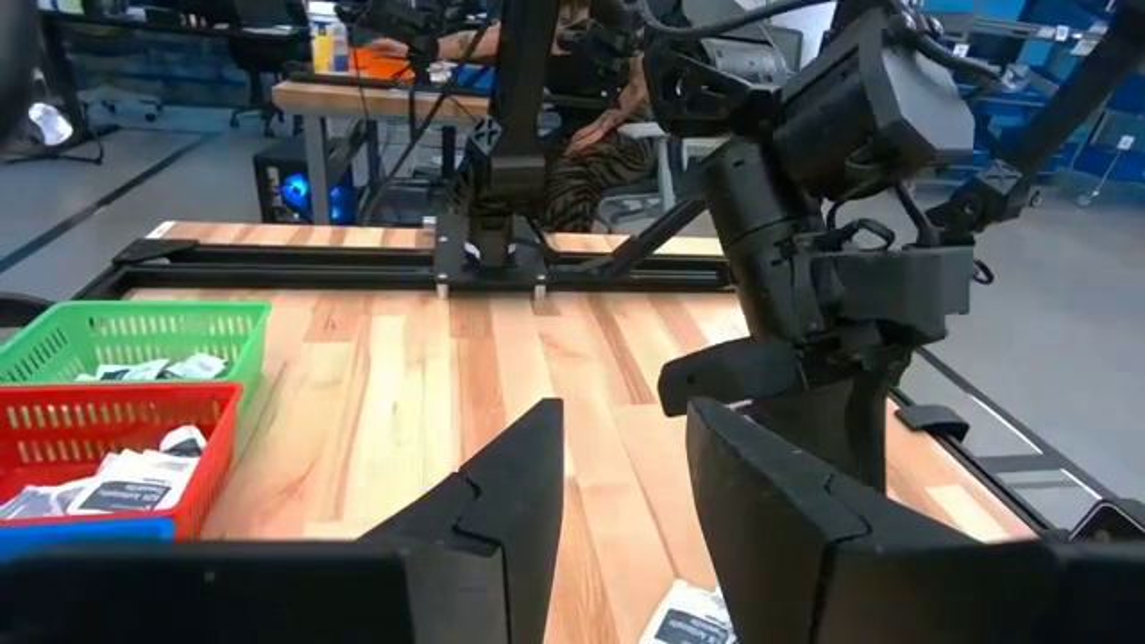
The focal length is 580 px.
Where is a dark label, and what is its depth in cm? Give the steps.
Location: (117, 498)
Opposite edges: (90, 496), (163, 496)
Size in pixels = 163 − 90 = 73 px
Actual size ≈ 3.7 cm
Distance = focal length × actual size / size in pixels = 580 × 3.7 / 73 = 29.4 cm
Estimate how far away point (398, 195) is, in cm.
282.8
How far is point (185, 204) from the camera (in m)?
2.98
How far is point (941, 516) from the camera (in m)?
0.41
